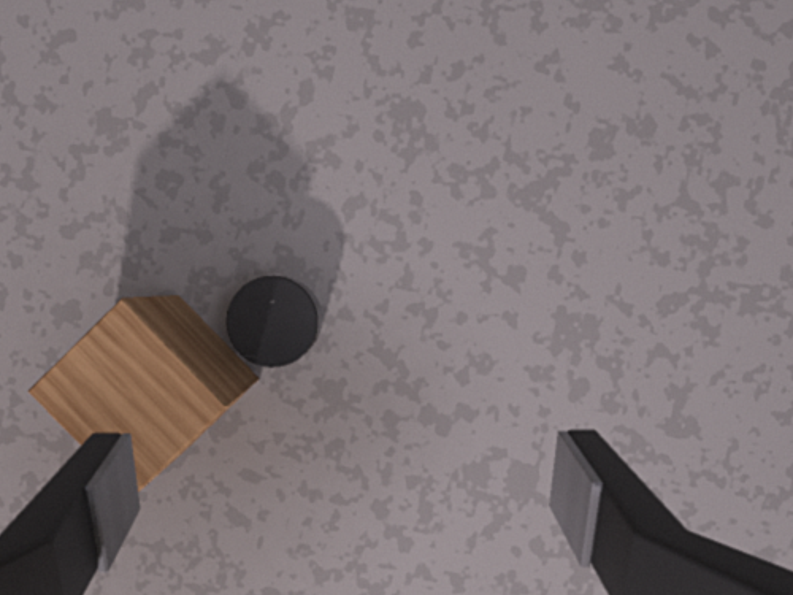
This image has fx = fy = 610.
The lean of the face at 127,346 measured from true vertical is 90 degrees.
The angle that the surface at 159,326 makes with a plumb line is 1 degree.
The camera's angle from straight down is 3 degrees.
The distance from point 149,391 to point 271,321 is 0.05 m.
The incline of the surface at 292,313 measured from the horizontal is 0 degrees.
